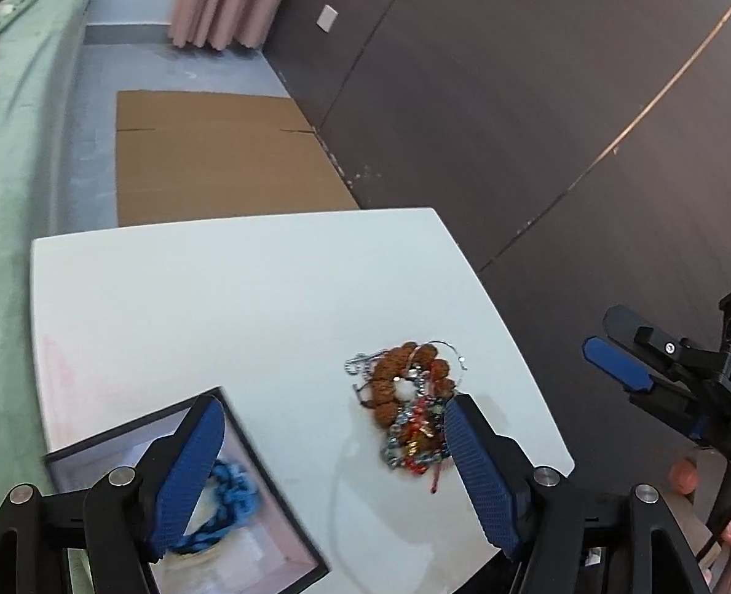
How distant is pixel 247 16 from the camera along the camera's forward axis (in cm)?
119.1

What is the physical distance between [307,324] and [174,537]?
0.773 ft

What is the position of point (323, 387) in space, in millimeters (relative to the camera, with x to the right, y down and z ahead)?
(-31, 67, 275)

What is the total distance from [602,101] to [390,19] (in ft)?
2.14

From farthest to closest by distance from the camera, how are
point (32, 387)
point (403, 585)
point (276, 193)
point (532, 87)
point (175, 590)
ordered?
point (276, 193)
point (532, 87)
point (403, 585)
point (32, 387)
point (175, 590)

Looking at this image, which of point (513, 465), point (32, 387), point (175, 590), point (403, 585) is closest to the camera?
point (513, 465)

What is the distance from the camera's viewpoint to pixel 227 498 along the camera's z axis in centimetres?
16.4

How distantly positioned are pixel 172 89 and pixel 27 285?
45.88 inches

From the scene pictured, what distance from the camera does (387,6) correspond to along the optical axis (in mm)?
866

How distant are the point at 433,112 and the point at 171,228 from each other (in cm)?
76.9

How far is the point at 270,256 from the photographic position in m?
0.31

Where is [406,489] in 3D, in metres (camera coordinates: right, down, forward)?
(0.034, 0.145, 0.261)

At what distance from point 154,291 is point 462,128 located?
0.77 m

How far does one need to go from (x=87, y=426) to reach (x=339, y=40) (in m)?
1.28

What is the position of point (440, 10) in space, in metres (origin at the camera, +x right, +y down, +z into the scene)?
(0.208, -0.723, 0.745)

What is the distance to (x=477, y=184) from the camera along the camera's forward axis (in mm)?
798

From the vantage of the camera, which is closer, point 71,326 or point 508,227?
point 71,326

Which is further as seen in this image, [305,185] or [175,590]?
[305,185]

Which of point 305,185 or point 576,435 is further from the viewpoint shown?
point 305,185

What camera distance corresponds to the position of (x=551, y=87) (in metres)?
0.61

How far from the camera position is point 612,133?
0.54 metres

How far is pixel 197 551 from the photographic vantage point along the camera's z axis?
158 mm

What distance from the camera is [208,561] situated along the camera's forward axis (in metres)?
0.17
